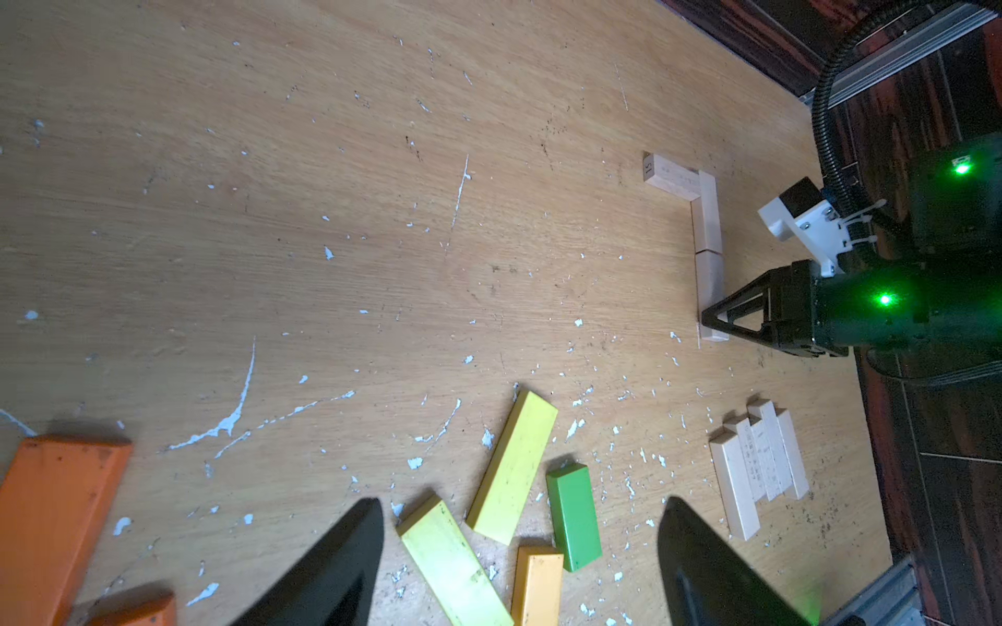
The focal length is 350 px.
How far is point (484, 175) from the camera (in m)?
0.276
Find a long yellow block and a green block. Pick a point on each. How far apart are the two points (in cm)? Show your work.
Long yellow block: at (499, 503), depth: about 22.8 cm
Green block: at (569, 483), depth: about 25.4 cm
Difference across the image: about 5.0 cm
Depth difference = 25.4 - 22.8 = 2.6 cm
Straight-line distance = sqrt(difference across the image^2 + depth difference^2) = sqrt(5.0^2 + 2.6^2) = 5.6 cm
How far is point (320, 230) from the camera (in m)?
0.212
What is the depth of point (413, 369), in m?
0.227
